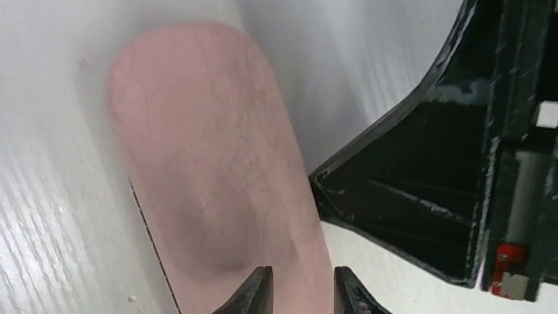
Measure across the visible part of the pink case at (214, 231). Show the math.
Physical span ≈ 6.0 cm
Endpoints: (159, 251), (312, 198)
Span in the image = √((312 - 159)² + (251 - 198)²) = 162 px
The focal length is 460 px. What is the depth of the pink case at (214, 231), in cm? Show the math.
Distance from the camera = focal length × physical span / span in the image = 460 × 6.0 / 162 = 17.0 cm
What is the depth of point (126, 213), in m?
0.175
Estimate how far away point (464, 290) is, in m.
0.245
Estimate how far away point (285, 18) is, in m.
0.188
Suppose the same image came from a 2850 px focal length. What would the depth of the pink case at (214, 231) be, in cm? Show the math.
Distance from the camera = focal length × physical span / span in the image = 2850 × 6.0 / 162 = 105.6 cm
